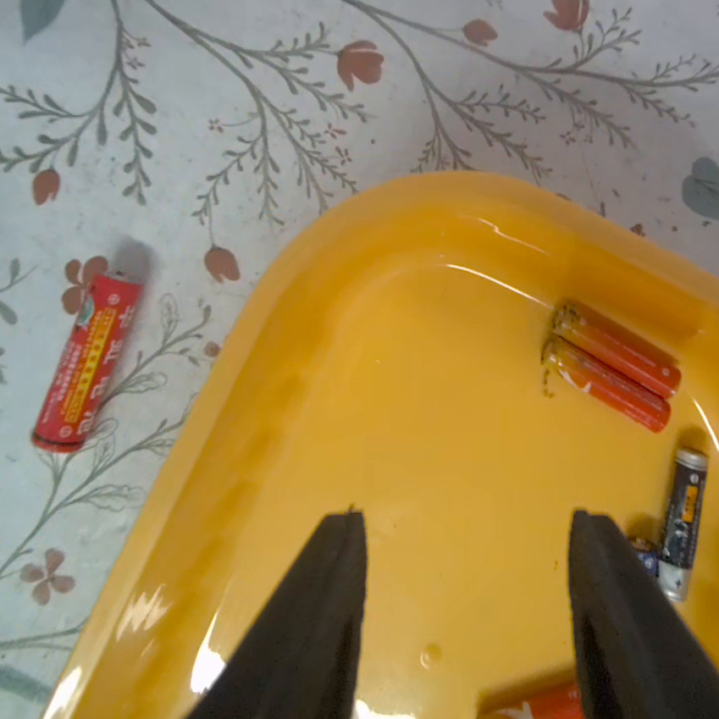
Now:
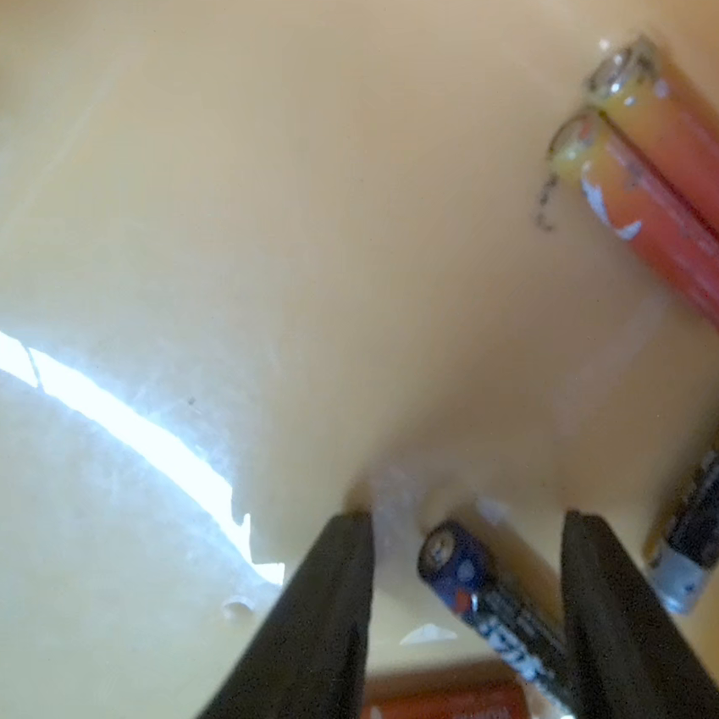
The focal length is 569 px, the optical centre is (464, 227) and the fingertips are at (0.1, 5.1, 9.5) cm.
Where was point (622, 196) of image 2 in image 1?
[578, 372]
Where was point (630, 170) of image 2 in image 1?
[579, 360]
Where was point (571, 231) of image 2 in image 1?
[562, 394]
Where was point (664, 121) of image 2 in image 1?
[588, 334]
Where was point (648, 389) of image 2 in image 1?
[624, 472]
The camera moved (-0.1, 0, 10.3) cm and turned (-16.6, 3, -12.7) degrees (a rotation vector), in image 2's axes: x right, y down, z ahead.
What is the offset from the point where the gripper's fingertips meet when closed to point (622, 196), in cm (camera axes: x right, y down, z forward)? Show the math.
In image 1: (578, 372)
Lens distortion: small, but non-square pixels can throw off triangulation
Estimated depth ≈ 8.3 cm
Right of the camera = (x − centre x) × depth / focal length = (622 − 464) × 8.3 / 569 = 2.3 cm
Down from the camera = (y − centre y) × depth / focal length = (196 − 227) × 8.3 / 569 = -0.5 cm
Offset = (right, down, depth) − fingertips = (2.3, -0.5, 8.3) − (0.1, 5.1, 9.5) = (2.2, -5.6, -1.2) cm
Would closing now pinch that exact spot? no
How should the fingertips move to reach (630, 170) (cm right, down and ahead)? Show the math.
In image 1: (579, 360)
Lens distortion: small
Corrected for the turn = (579, 360) rotated by (16.6, -3, 12.7) degrees = (533, 211)
Shift in x = 533 − 630 = -97 px
Pixels from centre = 533 − 464 = 69 px
Depth = (focal length × move right − pixels from centre × move ahead) / shift = (569 × (-0.1) − 69 × 10.3) / (-97) = (-56.9 − 710.7) / (-97) = -767.6 / (-97) = 7.9 cm
Right of the camera = (x − centre x) × depth / focal length = (630 − 464) × 7.9 / 569 = 2.3 cm
Down from the camera = (y − centre y) × depth / focal length = (170 − 227) × 7.9 / 569 = -0.8 cm
Offset = (right, down, depth) − fingertips = (2.3, -0.8, 7.9) − (0.1, 5.1, 9.5) = (2.2, -5.9, -1.6) cm
Would closing now pinch that exact spot? no
